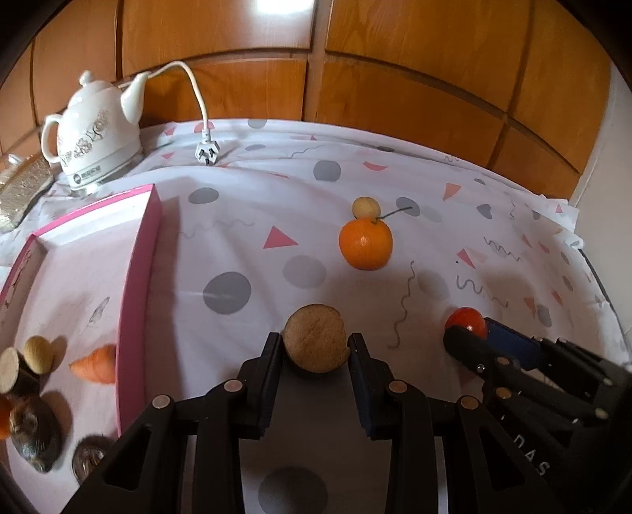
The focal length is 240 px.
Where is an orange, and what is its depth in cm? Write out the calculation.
Pixel: (365, 241)
Edge pixels: (339, 244), (392, 244)
Span in pixels = 392 - 339 = 53 px
Real span: about 3.8 cm
Distance from the camera = focal length * real span / span in pixels = 240 * 3.8 / 53 = 17.2 cm
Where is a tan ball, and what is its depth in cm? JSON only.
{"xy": [365, 207], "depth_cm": 20.9}
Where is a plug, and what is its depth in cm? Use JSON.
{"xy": [207, 152], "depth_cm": 26.1}
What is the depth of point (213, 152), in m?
0.265
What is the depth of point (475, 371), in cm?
9.8
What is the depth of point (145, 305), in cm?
12.5
